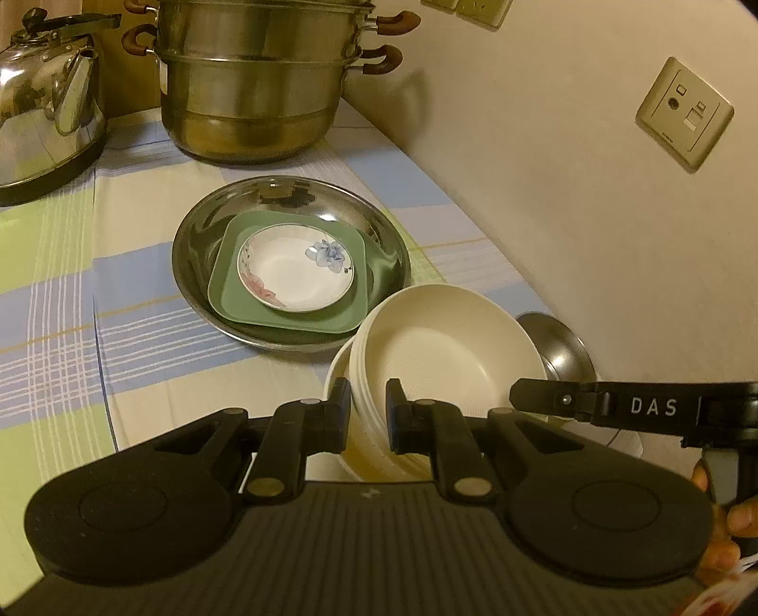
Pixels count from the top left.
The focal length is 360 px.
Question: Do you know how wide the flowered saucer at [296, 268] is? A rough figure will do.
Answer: 104mm

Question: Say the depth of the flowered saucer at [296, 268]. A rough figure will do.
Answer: Its depth is about 324mm.

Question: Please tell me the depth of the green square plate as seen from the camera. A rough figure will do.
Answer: It's roughly 284mm from the lens.

